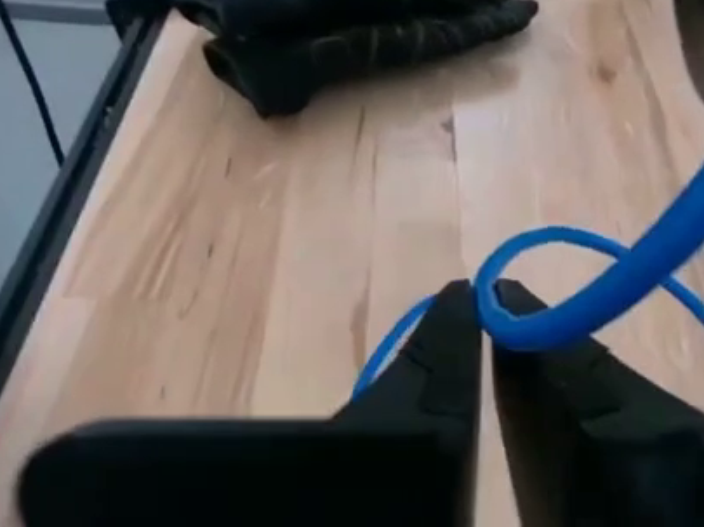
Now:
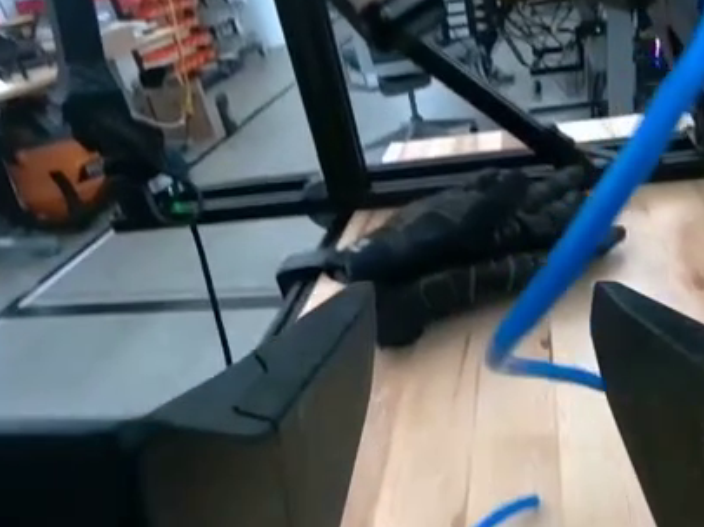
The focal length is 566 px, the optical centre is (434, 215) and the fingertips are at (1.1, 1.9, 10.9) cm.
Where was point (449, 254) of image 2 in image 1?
[346, 10]
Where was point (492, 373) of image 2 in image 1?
[390, 155]
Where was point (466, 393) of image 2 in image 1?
[363, 176]
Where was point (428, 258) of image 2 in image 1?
[322, 11]
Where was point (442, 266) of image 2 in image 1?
[338, 25]
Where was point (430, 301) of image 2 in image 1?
[322, 67]
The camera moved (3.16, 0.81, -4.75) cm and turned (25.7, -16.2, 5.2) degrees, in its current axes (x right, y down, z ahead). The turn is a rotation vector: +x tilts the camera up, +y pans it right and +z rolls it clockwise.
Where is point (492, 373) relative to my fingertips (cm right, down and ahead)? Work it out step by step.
In image 1: (390, 155)
Lens distortion: small
Corrected for the turn = (390, 155) rotated by (-25.7, 16.2, -5.2) degrees = (563, 417)
Shift in x = 563 - 492 = 71 px
Pixels from centre = 563 - 434 = 129 px
Depth = (focal length * move right - pixels from centre * move ahead) / shift = (566 * 3.16 - 129 * (-4.75)) / 71 = (1788.56 - (-612.75)) / 71 = 2401.31 / 71 = 33.8 cm
Right of the camera = (x - centre x) * depth / focal length = (492 - 434) * 33.8 / 566 = 3.5 cm
Down from the camera = (y - centre y) * depth / focal length = (373 - 215) * 33.8 / 566 = 9.4 cm
From the fingertips = (right, down, depth) - fingertips = (3.5, 9.4, 33.8) - (1.1, 1.9, 10.9) = (2.4, 7.5, 22.9) cm
Between the fingers? no
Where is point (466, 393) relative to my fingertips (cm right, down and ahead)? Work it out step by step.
In image 1: (363, 176)
Lens distortion: small
Corrected for the turn = (363, 176) rotated by (-25.7, 16.2, -5.2) degrees = (537, 442)
Shift in x = 537 - 466 = 71 px
Pixels from centre = 537 - 434 = 103 px
Depth = (focal length * move right - pixels from centre * move ahead) / shift = (566 * 3.16 - 103 * (-4.75)) / 71 = (1788.56 - (-489.25)) / 71 = 2277.81 / 71 = 32.1 cm
Right of the camera = (x - centre x) * depth / focal length = (466 - 434) * 32.1 / 566 = 1.8 cm
Down from the camera = (y - centre y) * depth / focal length = (393 - 215) * 32.1 / 566 = 10.1 cm
From the fingertips = (right, down, depth) - fingertips = (1.8, 10.1, 32.1) - (1.1, 1.9, 10.9) = (0.7, 8.2, 21.2) cm
Between the fingers? no
